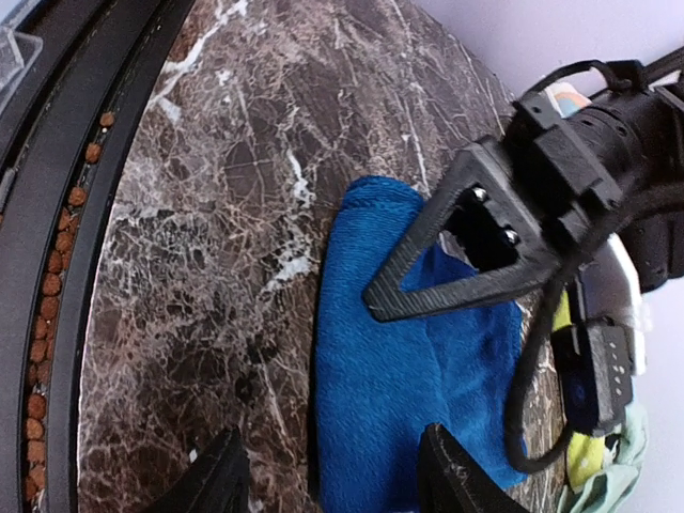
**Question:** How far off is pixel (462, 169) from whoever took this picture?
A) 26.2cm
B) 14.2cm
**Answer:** B

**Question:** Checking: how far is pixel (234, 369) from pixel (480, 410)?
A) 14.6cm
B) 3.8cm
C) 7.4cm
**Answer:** A

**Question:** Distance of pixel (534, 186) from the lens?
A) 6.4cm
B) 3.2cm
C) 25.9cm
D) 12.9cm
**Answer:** D

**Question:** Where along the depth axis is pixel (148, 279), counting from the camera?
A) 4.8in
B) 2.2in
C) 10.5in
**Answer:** A

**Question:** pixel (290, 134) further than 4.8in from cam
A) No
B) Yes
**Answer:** B

